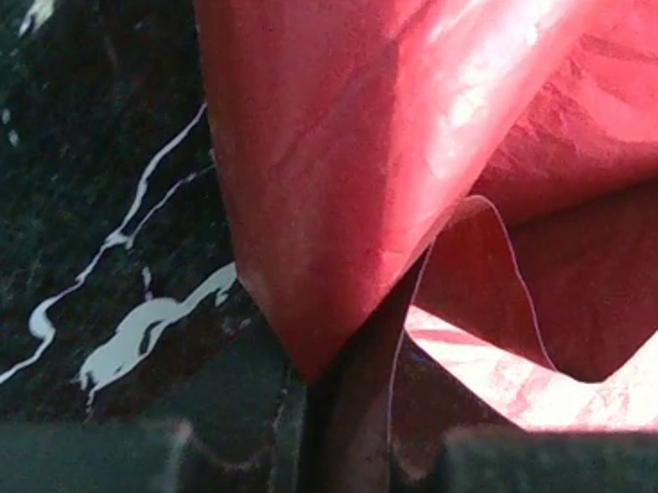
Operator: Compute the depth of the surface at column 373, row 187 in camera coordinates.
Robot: 7.7 cm
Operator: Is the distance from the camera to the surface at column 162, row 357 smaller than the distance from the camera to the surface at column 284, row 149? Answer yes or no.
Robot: no
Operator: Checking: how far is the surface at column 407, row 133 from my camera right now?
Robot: 7.5 cm
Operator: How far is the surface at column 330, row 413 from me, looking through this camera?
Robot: 8.7 cm
